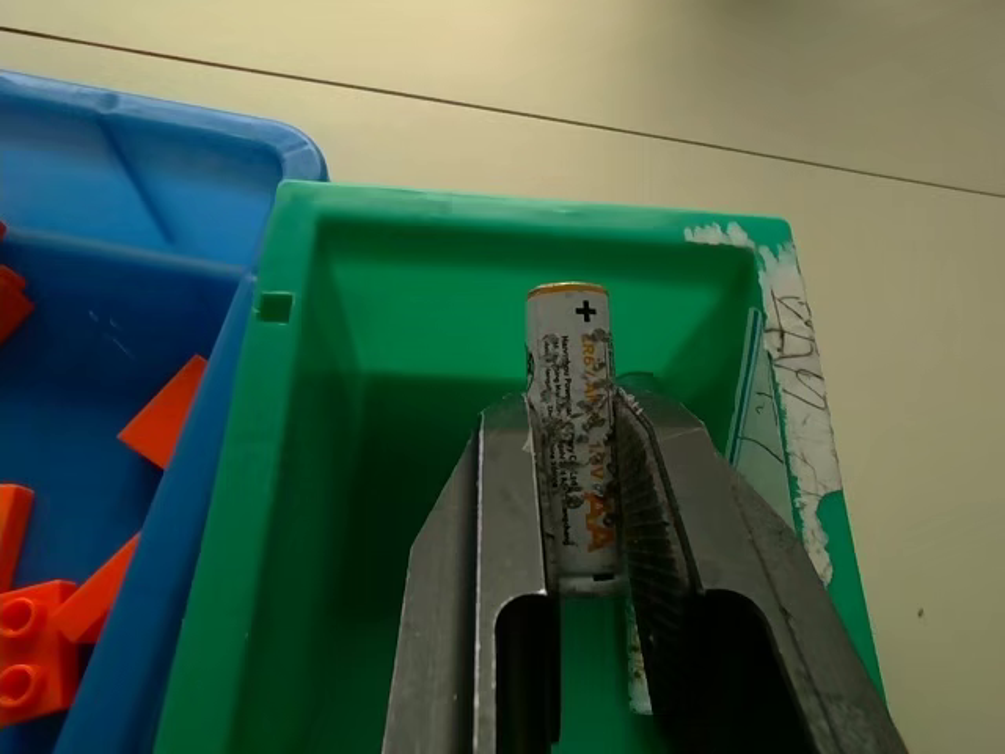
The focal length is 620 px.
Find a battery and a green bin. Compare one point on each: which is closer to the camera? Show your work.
Battery: at (570, 349), depth ≈ 9.4 cm
Green bin: at (382, 391), depth ≈ 17.5 cm
Depths: 9.4 < 17.5
Answer: battery
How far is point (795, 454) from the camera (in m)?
0.116
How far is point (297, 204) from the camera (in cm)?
12.7
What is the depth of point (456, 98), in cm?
26.9
